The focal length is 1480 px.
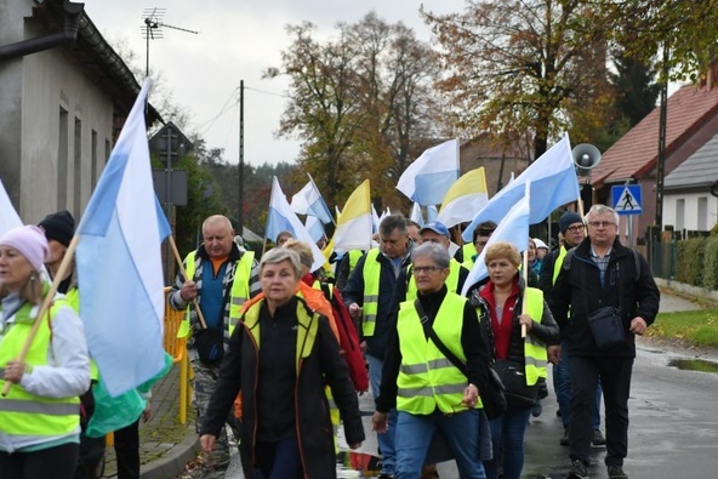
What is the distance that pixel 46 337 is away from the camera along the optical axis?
593cm

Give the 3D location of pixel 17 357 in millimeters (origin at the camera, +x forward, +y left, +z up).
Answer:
(5812, 1339, -461)

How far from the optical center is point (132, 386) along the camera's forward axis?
626cm

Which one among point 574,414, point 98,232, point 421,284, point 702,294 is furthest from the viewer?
point 702,294

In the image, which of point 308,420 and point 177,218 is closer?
point 308,420

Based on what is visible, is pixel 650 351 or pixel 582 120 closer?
pixel 650 351

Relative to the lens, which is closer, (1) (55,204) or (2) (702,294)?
(1) (55,204)

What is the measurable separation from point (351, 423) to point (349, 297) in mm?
3740

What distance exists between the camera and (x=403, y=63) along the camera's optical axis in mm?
76533

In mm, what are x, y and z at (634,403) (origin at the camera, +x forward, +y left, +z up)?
(15893, -2958, -1755)

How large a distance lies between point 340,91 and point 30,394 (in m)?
68.0

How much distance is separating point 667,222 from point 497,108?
55.2ft

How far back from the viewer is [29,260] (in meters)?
6.01

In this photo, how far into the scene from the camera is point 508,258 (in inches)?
360

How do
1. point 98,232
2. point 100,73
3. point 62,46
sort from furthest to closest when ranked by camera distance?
point 100,73, point 62,46, point 98,232

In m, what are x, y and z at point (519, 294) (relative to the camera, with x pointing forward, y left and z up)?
(9.29, -1.01, -0.34)

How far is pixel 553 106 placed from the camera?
47.1m

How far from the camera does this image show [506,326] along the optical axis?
9322mm

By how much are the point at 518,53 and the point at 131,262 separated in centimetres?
4263

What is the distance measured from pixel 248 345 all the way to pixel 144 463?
3.66 m

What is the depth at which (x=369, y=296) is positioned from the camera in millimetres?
10862

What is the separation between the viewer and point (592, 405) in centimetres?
1021

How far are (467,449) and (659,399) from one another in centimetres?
878
